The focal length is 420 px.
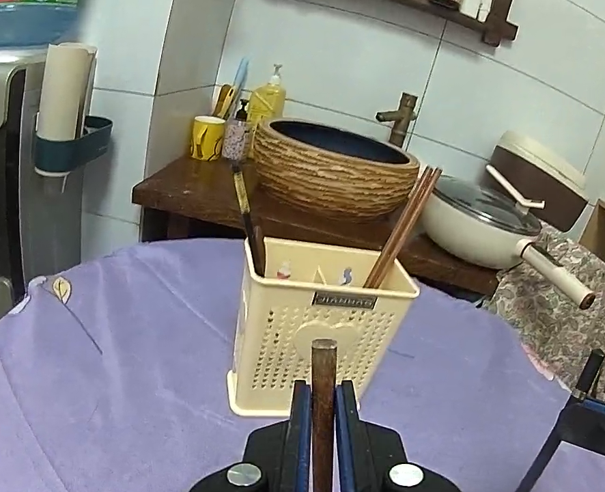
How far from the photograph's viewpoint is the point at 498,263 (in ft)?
2.65

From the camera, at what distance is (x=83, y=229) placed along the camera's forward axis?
3.091ft

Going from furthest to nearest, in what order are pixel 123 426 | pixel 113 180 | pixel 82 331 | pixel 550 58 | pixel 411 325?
1. pixel 550 58
2. pixel 113 180
3. pixel 411 325
4. pixel 82 331
5. pixel 123 426

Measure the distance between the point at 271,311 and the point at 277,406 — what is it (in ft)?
0.39

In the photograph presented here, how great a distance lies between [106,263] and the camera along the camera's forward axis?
0.52 metres

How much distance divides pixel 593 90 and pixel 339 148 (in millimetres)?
846

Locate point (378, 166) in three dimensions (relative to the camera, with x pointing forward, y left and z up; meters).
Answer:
(0.798, -0.146, 0.156)

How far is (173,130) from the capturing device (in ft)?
3.14

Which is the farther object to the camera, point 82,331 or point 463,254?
point 463,254

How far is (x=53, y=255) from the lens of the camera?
83.1 centimetres

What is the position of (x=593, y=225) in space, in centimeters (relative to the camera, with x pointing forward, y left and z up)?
(117.5, -98.1, 9.1)

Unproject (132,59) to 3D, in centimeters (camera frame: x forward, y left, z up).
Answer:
(76.8, 35.4, 39.4)

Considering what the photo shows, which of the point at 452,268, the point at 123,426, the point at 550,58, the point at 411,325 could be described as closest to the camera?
the point at 123,426

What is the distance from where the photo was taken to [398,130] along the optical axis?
3.542ft

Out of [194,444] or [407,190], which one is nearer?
[194,444]

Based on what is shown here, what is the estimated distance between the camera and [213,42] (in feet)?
3.34

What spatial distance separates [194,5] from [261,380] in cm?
83.7

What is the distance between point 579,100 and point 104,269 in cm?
133.4

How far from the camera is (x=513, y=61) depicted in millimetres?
1039

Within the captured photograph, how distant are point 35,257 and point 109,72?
0.42 meters

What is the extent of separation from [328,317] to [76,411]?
9.53 inches

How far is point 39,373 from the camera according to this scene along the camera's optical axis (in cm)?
33.8

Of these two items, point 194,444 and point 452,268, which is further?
point 452,268
